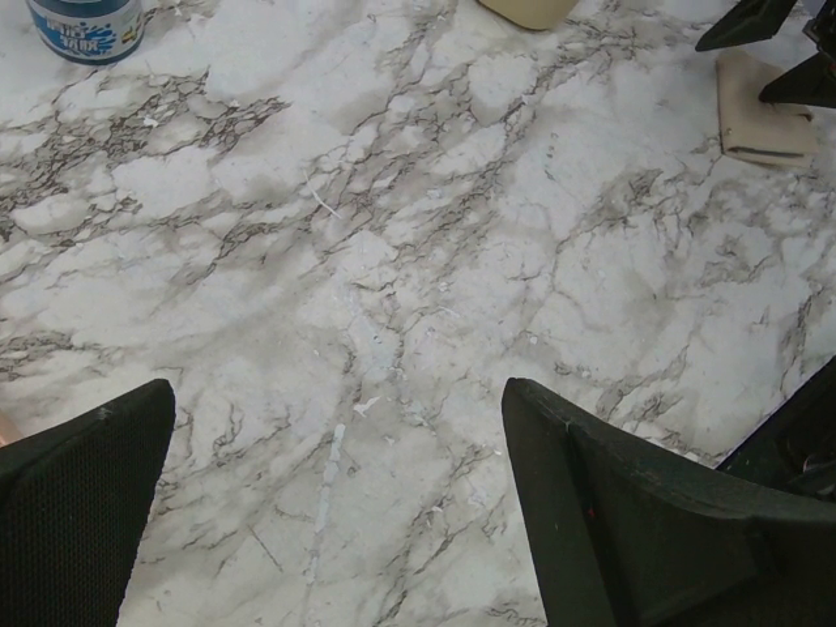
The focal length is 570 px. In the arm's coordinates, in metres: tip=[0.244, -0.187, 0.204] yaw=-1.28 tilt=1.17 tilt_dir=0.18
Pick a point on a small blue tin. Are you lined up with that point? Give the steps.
Small blue tin: pixel (89, 29)
Where the gripper would land if lowered straight down: (263, 441)
Error right in the image ≈ -0.115 m
Error up in the image ≈ 0.230 m
Image right, in the arm's axes = (cos(yaw), sin(yaw)) = (cos(-1.28), sin(-1.28)) = (0.287, -0.958)
Image up, in the arm's axes = (-sin(yaw), cos(yaw)) = (0.958, 0.287)
Move = error right × image right + error up × image up = -0.115 × (0.287, -0.958) + 0.230 × (0.958, 0.287) = (0.187, 0.176) m
Goal = tip + move = (0.244, -0.187) + (0.187, 0.176) = (0.431, -0.011) m
Length of the move = √(0.187² + 0.176²) = 0.257 m
Lined up (within 0.02 m)? 0.257 ≥ 0.02, so no
